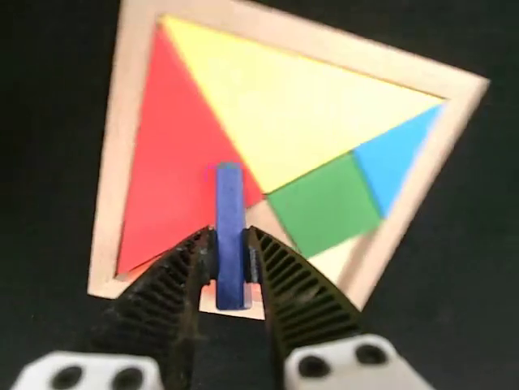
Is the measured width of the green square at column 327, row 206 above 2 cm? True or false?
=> true
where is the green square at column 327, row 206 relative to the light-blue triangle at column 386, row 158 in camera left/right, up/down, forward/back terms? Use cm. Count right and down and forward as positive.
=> [-2.2, +2.0, +0.6]
